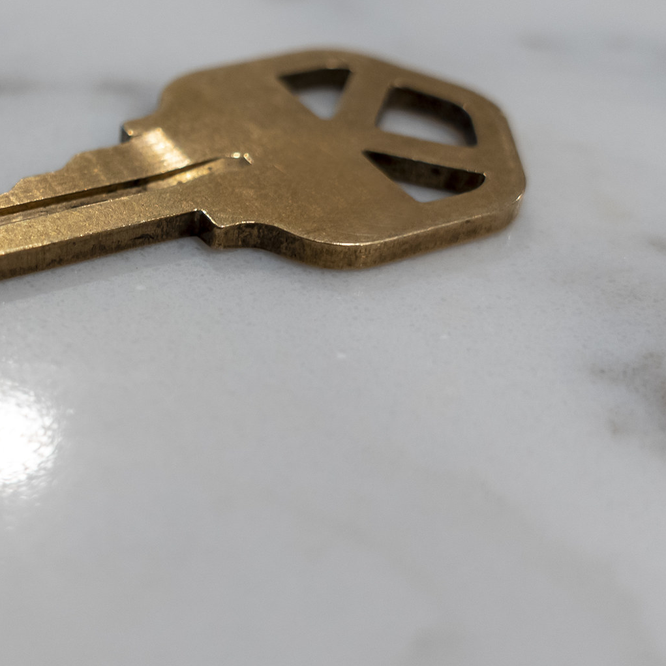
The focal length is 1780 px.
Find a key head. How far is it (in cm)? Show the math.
Pixel: (340, 156)
Edge pixels: (124, 128), (520, 183)
Size in pixels = √((520 − 124)² + (183 − 128)²) = 400 px
Real size ≈ 2.5 cm
Distance from the camera = focal length × real size / size in pixels = 1780 × 2.5 / 400 = 11.1 cm
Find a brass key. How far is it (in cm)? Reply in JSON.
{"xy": [175, 187], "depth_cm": 10.9}
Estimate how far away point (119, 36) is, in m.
0.13
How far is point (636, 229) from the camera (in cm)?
11.3
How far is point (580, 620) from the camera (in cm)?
8.9
